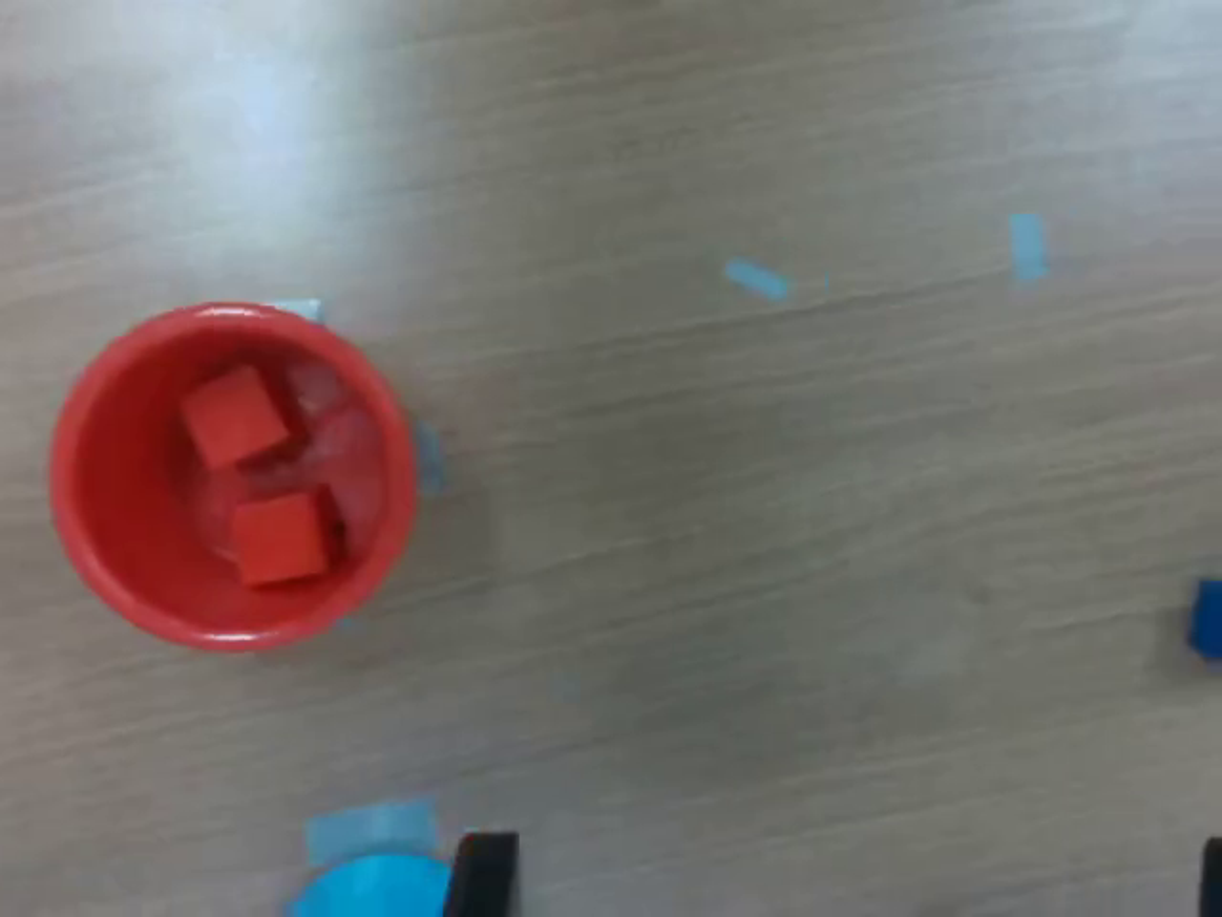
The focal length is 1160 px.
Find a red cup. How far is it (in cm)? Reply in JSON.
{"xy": [142, 511], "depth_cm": 34.8}
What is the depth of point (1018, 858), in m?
0.428
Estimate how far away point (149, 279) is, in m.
0.378
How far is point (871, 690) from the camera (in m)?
0.416
